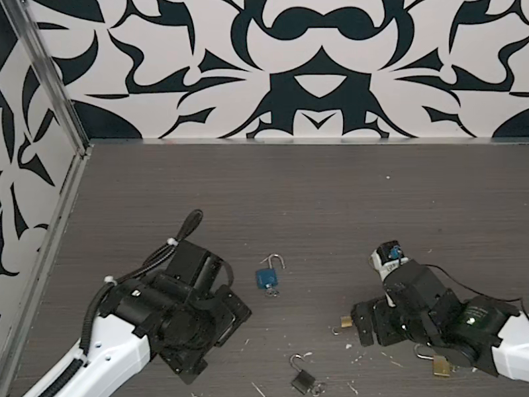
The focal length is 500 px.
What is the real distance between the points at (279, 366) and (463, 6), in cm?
78.7
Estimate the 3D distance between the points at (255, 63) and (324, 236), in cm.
41.3
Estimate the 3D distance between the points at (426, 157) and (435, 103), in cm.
13.1
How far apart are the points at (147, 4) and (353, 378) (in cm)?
81.7
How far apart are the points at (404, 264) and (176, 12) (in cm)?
69.6
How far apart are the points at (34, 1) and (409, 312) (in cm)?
91.7
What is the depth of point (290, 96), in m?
1.181
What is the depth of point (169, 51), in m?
1.089
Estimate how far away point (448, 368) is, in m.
0.881
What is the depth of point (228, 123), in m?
1.241
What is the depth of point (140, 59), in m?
1.109
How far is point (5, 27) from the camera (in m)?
0.988
